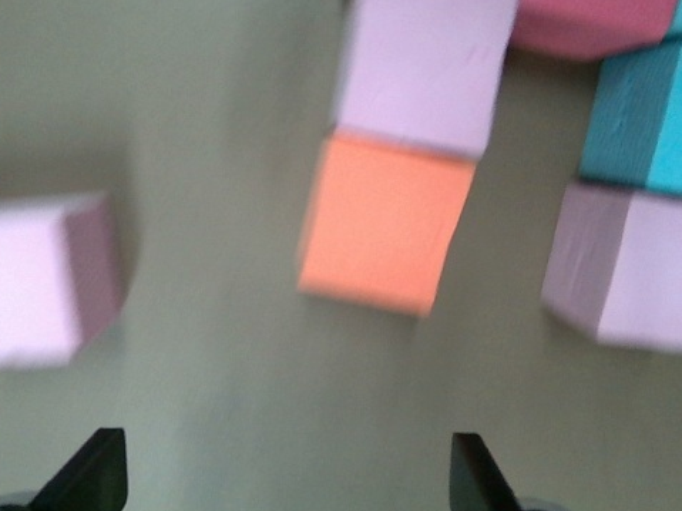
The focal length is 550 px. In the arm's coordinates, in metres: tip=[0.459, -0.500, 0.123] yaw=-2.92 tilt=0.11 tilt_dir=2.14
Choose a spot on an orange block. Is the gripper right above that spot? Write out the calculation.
Orange block: at (385, 222)
Where the gripper would land: (295, 321)
Gap right in the image ≈ 0.040 m
Gap up in the image ≈ 0.061 m
Image right, in the arm's axes = (cos(yaw), sin(yaw)) = (cos(-2.92), sin(-2.92)) = (-0.976, -0.220)
Image up, in the arm's axes = (-sin(yaw), cos(yaw)) = (0.220, -0.976)
Move = gap right × image right + gap up × image up = 0.040 × (-0.976, -0.220) + 0.061 × (0.220, -0.976) = (-0.026, -0.068) m
Target = tip + move = (0.459, -0.500) + (-0.026, -0.068) = (0.433, -0.568) m
Length of the move = √((-0.026)² + (-0.068)²) = 0.073 m
Lined up (within 0.02 m)? 0.073 ≥ 0.02, so no
